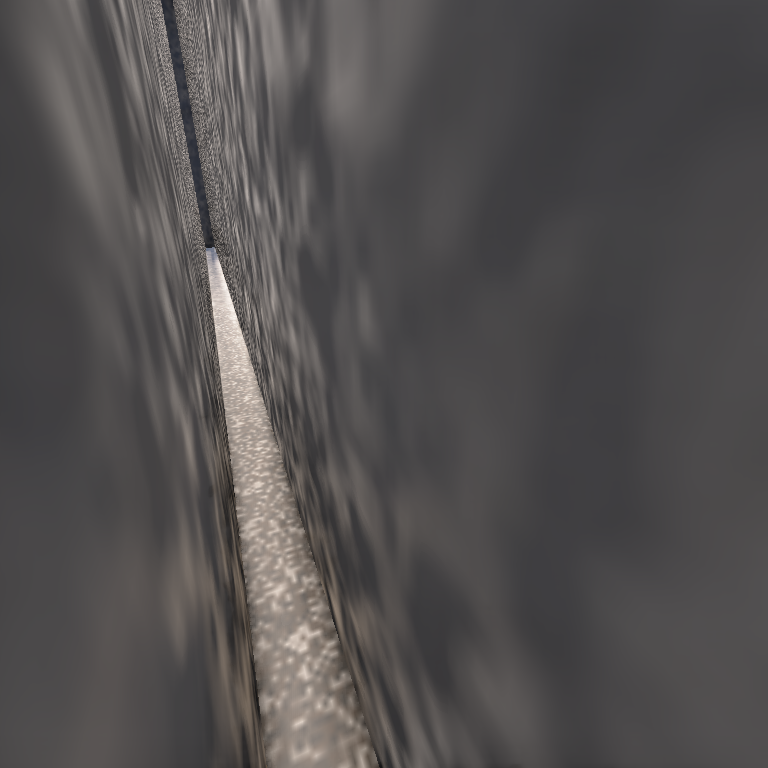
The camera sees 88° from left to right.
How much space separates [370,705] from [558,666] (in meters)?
0.352

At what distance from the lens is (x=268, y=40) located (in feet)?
1.025

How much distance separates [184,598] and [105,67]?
23.4 cm

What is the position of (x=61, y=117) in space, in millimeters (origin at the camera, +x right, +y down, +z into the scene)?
(-85, -70, 105)

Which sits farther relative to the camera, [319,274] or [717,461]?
[319,274]

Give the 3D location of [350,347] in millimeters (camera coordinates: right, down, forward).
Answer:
(-20, -22, 243)

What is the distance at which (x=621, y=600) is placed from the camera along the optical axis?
0.086 metres

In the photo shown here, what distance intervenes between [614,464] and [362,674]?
40.9cm

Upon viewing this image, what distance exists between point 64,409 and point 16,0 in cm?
9.2

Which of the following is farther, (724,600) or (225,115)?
(225,115)

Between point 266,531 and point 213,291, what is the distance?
2081mm

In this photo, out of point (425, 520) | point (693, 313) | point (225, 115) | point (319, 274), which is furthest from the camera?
point (225, 115)

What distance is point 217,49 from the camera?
0.684m

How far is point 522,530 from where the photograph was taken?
0.376 feet

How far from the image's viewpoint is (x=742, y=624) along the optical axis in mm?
65

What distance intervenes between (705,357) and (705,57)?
4.3cm

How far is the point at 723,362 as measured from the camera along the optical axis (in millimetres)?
61

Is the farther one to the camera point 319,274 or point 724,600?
point 319,274

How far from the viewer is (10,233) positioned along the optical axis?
6.6cm

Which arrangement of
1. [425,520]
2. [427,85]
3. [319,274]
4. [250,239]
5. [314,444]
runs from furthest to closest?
[250,239]
[314,444]
[319,274]
[425,520]
[427,85]

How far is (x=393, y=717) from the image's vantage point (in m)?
0.298

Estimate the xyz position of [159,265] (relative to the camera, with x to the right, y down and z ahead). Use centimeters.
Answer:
(-14.0, -7.4, 24.9)

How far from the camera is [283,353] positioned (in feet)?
1.764
